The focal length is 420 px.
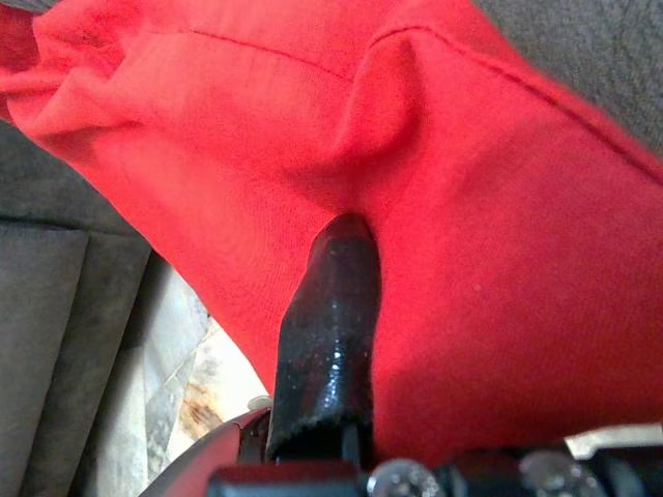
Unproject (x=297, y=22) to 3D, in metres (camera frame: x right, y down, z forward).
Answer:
(-0.006, -0.044, 0.083)

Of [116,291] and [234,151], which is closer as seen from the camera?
[234,151]

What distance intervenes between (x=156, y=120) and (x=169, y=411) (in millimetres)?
984

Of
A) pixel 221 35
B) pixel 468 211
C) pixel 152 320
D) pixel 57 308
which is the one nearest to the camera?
pixel 468 211

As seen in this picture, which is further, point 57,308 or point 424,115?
point 57,308

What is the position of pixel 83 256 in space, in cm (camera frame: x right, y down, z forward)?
(-47.9, 2.4, 81.6)

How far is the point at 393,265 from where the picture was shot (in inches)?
2.51

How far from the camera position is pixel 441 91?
61 mm

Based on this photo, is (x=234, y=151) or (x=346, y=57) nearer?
(x=346, y=57)

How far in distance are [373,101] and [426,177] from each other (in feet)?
0.050

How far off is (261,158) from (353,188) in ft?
0.086

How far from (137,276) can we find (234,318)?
0.879m

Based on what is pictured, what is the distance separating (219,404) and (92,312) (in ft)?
1.090

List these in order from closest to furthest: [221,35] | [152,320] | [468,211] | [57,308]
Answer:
1. [468,211]
2. [221,35]
3. [57,308]
4. [152,320]

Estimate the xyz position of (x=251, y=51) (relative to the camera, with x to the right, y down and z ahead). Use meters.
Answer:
(-0.017, -0.041, 0.090)

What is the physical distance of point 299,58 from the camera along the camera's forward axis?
8.1 cm

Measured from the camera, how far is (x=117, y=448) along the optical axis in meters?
1.091

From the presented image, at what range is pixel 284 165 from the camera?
8.9 cm

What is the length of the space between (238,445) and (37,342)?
704 mm

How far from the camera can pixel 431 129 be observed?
2.45 inches

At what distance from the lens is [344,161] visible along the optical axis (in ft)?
0.243

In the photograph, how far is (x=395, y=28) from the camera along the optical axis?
2.53 inches

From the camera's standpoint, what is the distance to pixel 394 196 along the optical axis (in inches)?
2.74
